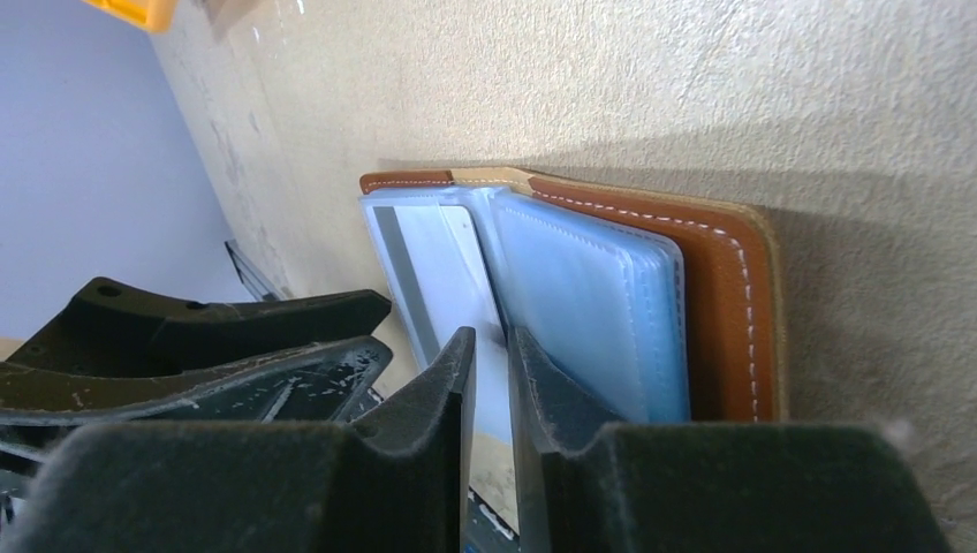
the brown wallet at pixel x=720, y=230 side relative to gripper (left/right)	right
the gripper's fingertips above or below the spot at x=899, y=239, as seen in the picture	below
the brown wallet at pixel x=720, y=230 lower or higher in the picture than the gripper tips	higher
